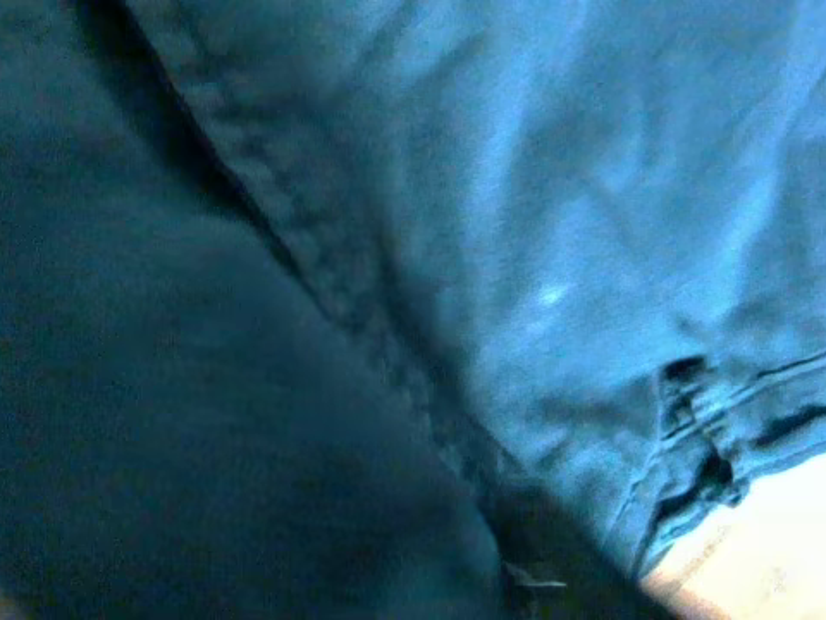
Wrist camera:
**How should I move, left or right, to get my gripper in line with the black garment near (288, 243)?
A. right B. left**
B

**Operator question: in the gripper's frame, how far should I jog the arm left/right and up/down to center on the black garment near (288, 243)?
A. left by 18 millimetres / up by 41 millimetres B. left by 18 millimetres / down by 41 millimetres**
A

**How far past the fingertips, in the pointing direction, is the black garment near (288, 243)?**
17 millimetres

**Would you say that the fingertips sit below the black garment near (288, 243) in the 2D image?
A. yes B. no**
A

